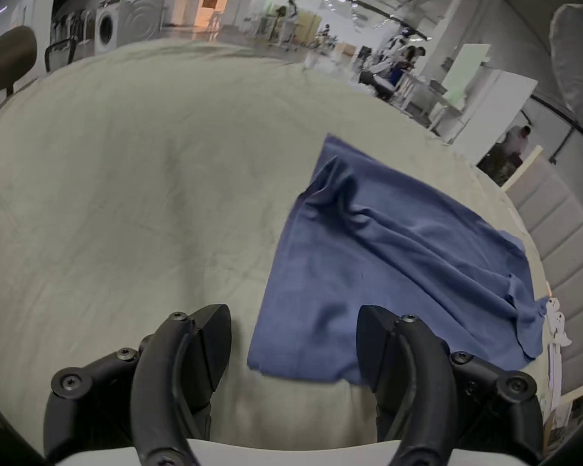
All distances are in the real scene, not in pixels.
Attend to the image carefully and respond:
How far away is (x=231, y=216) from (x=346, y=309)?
106 mm

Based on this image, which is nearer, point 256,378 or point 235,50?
point 256,378

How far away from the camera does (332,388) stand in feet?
0.341

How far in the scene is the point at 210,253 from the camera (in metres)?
0.129

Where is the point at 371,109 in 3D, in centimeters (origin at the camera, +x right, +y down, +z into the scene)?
(22.2, -34.0, 48.2)

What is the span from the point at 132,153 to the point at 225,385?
0.203 m

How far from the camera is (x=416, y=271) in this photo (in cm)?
17.3

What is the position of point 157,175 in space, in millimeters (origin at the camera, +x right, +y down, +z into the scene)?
(-114, -47, 148)

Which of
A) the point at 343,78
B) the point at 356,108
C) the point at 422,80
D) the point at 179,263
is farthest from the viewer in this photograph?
the point at 343,78

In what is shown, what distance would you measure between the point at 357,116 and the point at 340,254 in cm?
36.9

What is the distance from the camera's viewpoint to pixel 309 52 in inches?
164.15

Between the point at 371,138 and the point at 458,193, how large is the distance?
0.246 meters

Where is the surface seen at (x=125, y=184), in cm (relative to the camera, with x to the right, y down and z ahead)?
(-13.6, -3.7, 13.3)

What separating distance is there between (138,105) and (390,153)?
0.408 m

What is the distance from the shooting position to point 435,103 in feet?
10.481

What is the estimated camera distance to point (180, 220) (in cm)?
13.5

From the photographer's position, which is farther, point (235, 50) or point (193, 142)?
point (235, 50)

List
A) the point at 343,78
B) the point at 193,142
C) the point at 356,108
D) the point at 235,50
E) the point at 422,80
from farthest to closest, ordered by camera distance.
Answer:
1. the point at 343,78
2. the point at 422,80
3. the point at 235,50
4. the point at 356,108
5. the point at 193,142

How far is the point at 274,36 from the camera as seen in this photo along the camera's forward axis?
148.15 inches

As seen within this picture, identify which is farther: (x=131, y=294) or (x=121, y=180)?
(x=121, y=180)

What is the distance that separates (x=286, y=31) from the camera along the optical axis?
145.20 inches

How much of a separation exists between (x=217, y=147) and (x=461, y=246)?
0.330 meters
